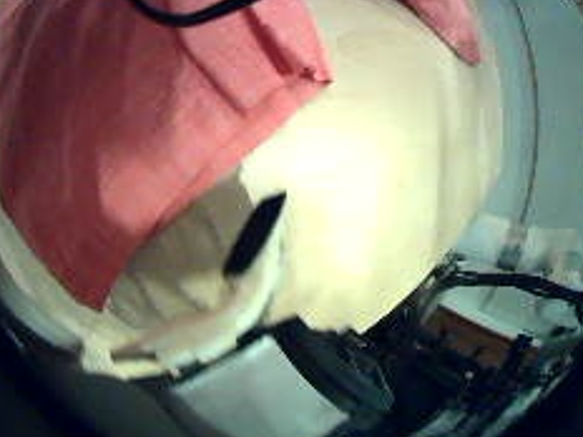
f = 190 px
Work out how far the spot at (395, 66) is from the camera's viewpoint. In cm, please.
8.3 centimeters
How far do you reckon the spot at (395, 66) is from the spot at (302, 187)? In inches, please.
3.9 inches
